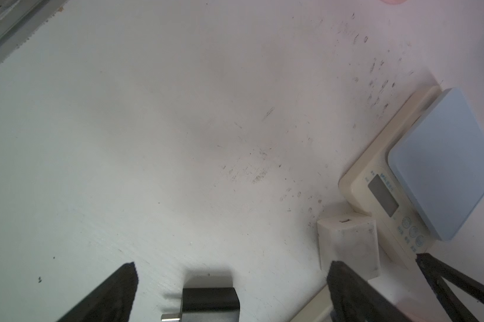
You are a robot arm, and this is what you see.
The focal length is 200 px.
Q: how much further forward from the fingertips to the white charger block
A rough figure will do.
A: About 8 centimeters
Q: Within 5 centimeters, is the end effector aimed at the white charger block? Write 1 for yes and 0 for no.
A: 0
